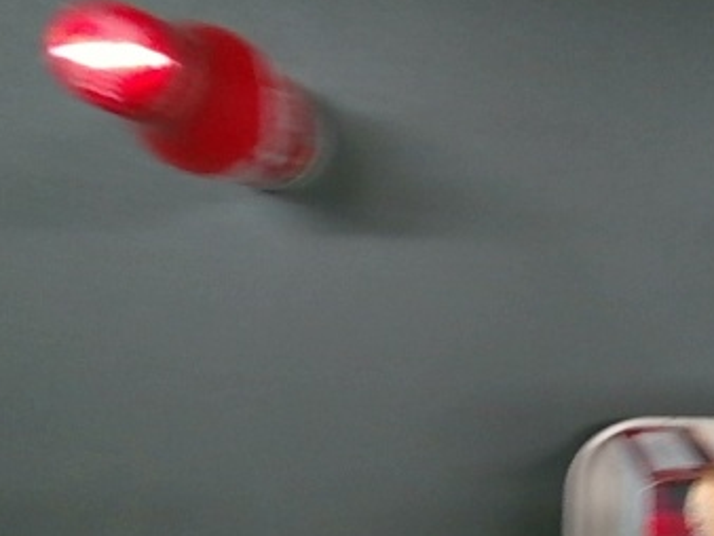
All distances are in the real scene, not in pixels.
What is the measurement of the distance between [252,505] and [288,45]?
0.216 m

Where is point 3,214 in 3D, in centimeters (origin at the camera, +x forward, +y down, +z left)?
(40.0, -2.4, 15.9)

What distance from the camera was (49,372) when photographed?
1.317ft

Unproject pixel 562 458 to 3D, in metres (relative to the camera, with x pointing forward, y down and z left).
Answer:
(0.383, 0.092, -0.099)

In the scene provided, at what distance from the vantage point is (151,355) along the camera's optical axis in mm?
396

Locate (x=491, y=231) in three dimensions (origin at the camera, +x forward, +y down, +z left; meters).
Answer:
(0.384, -0.017, -0.064)

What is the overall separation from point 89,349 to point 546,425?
0.216 meters

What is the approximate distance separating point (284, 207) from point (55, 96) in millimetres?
114

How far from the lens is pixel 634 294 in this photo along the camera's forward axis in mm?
380

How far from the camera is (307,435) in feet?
1.300

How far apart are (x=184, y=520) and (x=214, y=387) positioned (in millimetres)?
65

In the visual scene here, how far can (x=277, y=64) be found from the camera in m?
0.386

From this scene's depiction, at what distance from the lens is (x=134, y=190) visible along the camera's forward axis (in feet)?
1.291

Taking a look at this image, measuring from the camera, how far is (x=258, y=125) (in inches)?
11.62

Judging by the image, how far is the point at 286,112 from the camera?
32.5cm

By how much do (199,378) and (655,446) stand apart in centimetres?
21.0

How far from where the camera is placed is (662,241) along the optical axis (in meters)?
0.377

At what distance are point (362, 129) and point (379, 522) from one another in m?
0.188
